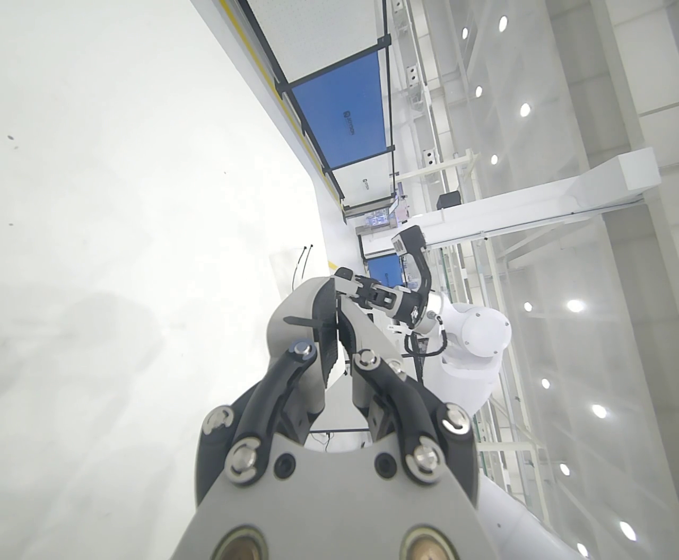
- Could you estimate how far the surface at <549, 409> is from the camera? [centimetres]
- Its depth is about 366.2 cm.
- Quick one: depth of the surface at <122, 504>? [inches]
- 5.8 in from the camera.
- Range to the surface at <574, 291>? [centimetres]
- Close to 311.7 cm.
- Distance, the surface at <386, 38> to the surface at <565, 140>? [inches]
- About 116.3 in.
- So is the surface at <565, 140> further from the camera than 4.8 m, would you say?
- no
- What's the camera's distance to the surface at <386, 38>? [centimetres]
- 148.5 cm or so.
